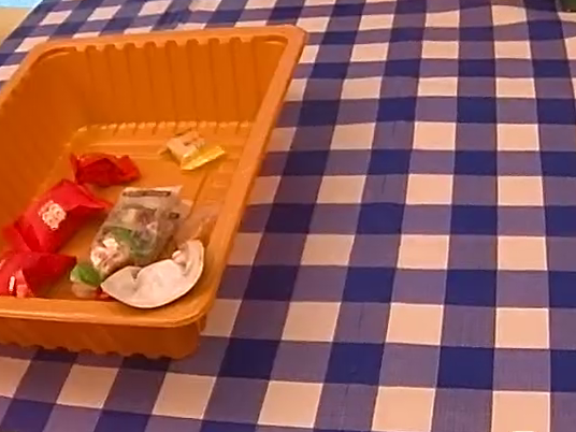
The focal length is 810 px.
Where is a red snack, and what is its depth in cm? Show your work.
Location: (97, 169)
Opposite edges: (72, 168), (139, 168)
Apparent span = 139 - 72 = 67 px
Actual span: about 4.7 cm
Depth = focal length * actual span / apparent span = 810 * 4.7 / 67 = 56.8 cm
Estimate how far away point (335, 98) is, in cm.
58.4
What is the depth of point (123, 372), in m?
0.43
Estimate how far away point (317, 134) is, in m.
0.56
